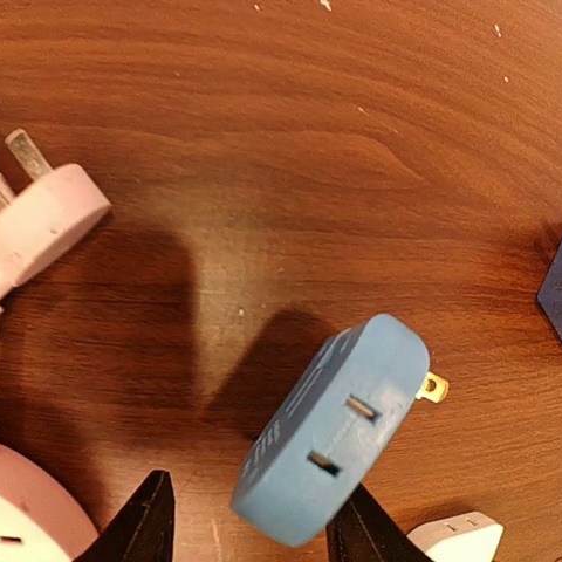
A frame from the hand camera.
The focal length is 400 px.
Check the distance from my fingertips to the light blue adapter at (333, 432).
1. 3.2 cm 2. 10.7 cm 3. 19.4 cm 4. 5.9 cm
1
